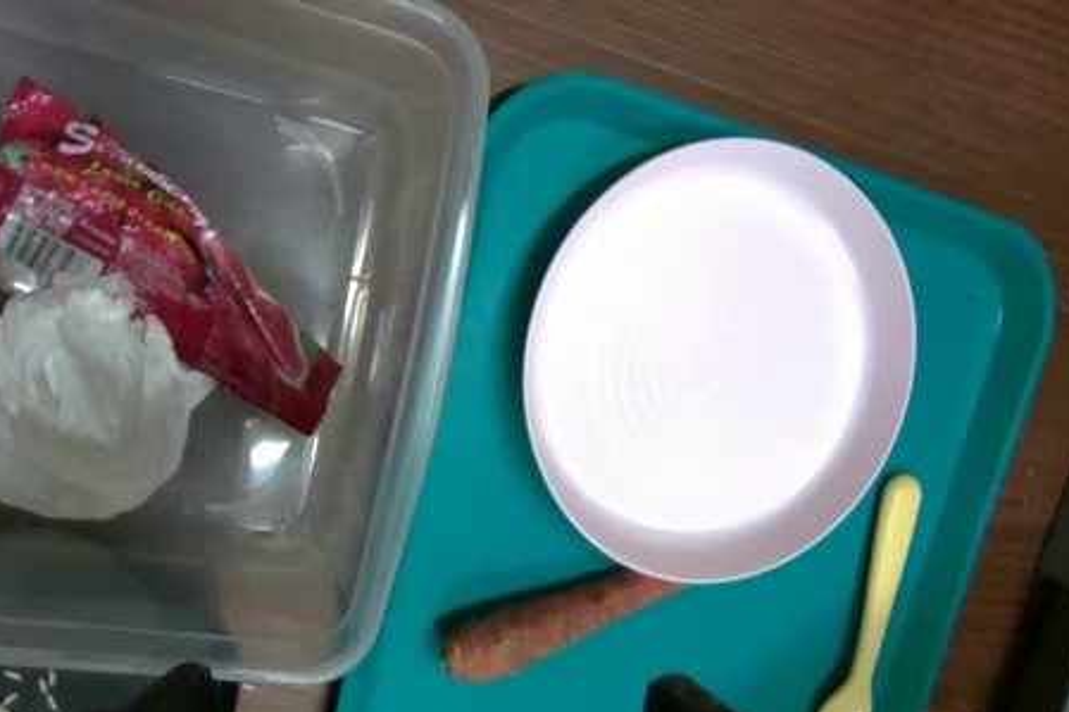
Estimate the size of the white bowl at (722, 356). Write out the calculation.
Real size ≈ 18.8 cm
Opposite edges: (683, 578), (756, 141)
Size in pixels = √((756 − 683)² + (578 − 141)²) = 443 px
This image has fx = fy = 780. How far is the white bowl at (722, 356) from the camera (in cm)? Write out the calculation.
Depth = focal length × real size / size in pixels = 780 × 18.8 / 443 = 33.1 cm
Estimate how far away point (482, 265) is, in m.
0.313
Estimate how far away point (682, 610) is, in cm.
36.5
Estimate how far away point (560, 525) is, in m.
0.342
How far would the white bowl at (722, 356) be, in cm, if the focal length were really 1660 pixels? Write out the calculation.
Depth = focal length × real size / size in pixels = 1660 × 18.8 / 443 = 70.4 cm
